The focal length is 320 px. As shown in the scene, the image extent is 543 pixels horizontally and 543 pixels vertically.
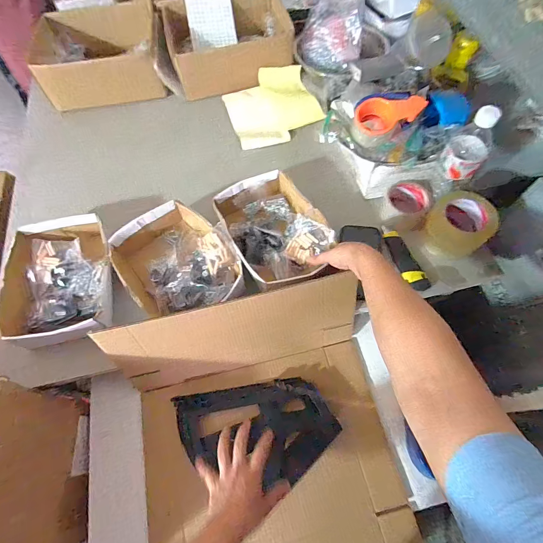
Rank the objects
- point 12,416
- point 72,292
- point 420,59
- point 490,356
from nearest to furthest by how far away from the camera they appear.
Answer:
point 12,416
point 72,292
point 420,59
point 490,356

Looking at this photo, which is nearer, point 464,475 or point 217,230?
point 464,475

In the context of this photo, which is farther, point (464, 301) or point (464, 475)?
point (464, 301)

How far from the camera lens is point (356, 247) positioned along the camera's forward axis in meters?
0.494

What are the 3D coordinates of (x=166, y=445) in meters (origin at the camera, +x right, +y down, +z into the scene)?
(-0.193, 0.323, 0.591)

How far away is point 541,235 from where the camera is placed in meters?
0.667

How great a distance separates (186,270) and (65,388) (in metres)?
0.319

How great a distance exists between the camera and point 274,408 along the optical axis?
24.00 inches

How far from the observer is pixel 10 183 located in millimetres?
823

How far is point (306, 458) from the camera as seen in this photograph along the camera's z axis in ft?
1.878

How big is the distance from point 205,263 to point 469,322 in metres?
0.754

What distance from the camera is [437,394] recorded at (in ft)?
1.049

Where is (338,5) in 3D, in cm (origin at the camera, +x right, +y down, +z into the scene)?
(17.0, -67.2, 80.7)

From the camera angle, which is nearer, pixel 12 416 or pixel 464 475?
pixel 464 475

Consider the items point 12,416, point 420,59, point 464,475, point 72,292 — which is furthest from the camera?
point 420,59

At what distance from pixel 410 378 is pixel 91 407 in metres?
0.607

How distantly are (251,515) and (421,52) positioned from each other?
102.2 cm

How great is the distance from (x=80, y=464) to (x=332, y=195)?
0.759 m

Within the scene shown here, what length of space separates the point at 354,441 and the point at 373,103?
2.174 ft

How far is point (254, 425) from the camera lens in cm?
60.0

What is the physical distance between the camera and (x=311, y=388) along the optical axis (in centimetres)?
62.6

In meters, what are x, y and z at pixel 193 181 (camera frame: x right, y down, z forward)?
(-0.201, -0.230, 0.818)

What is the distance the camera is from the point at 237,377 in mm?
632
